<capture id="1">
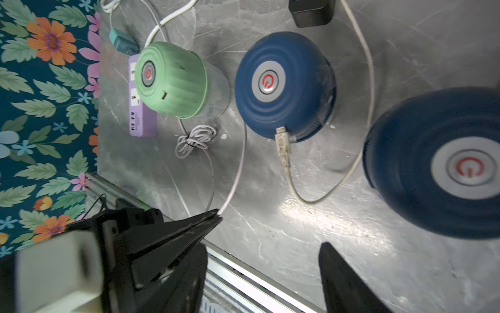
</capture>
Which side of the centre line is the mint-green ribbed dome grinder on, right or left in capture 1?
Left

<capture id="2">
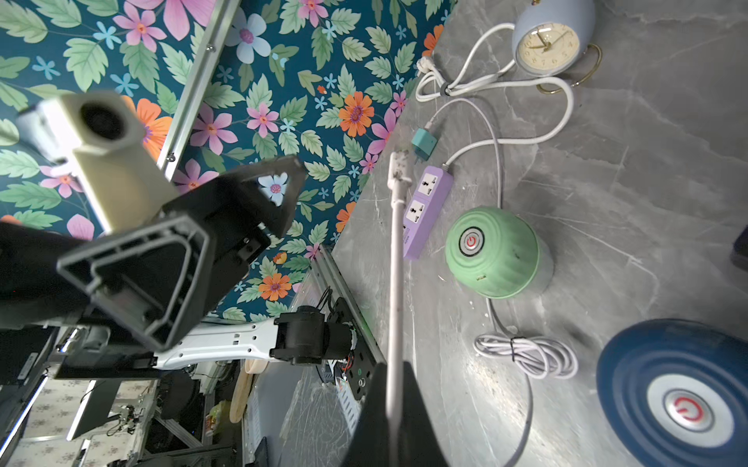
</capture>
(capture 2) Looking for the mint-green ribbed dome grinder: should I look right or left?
Right

